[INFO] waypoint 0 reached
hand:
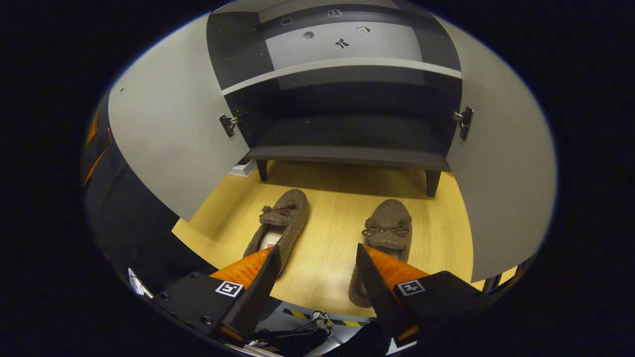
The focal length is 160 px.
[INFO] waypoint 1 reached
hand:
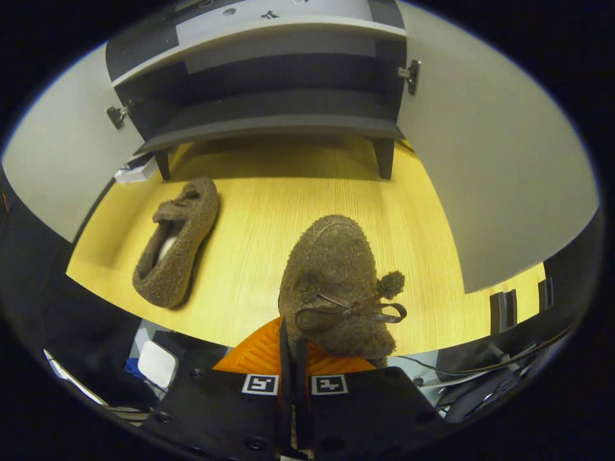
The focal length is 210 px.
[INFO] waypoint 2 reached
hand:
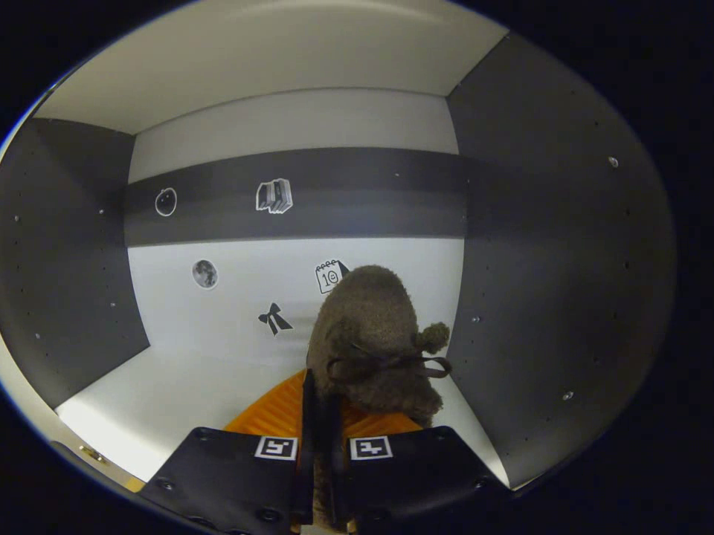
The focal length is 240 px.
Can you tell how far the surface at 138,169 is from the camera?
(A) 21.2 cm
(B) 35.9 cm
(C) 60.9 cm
A
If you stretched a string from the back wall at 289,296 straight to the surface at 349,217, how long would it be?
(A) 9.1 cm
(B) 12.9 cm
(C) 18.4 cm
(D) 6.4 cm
B
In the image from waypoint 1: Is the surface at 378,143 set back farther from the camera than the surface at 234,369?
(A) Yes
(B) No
A
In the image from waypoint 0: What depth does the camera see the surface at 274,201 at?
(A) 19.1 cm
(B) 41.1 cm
B
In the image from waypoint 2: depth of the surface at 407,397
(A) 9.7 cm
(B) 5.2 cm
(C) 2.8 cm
A
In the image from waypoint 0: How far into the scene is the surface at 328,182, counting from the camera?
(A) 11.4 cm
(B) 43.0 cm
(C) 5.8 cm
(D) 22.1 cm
B
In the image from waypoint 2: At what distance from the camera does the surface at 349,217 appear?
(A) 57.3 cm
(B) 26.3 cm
B
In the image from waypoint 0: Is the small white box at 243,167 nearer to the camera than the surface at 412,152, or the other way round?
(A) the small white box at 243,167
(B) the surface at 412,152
B
